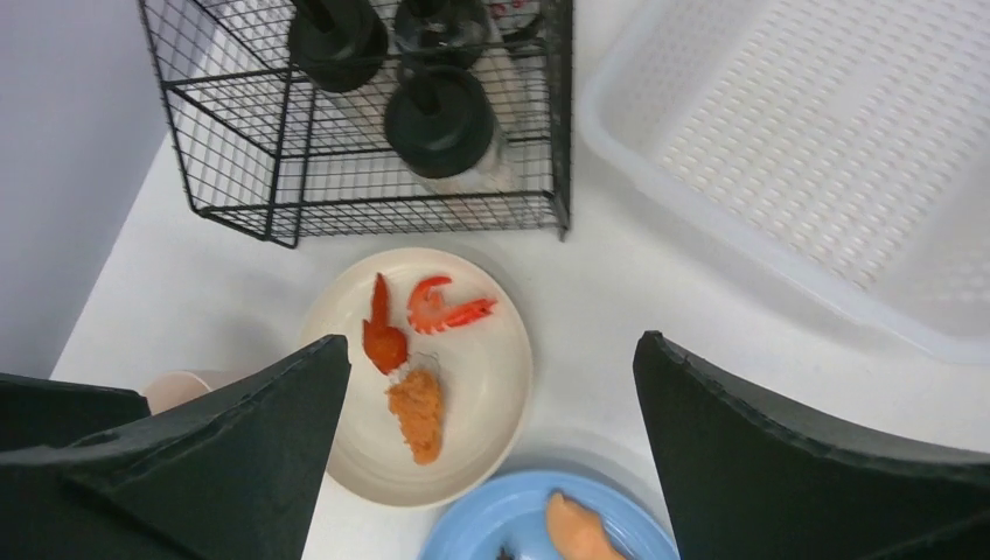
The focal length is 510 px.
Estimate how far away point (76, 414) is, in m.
0.227
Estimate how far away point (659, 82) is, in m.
0.355
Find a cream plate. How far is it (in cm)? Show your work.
Pixel: (482, 352)
Endpoints: (396, 249), (448, 501)
Size in pixels = √((448 - 396)² + (501 - 249)²) = 257 px
Actual size ≈ 19.9 cm
Depth = focal length × actual size / size in pixels = 510 × 19.9 / 257 = 39.5 cm
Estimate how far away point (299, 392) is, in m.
0.112
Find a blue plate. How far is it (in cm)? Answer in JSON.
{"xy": [496, 518], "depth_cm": 36.5}
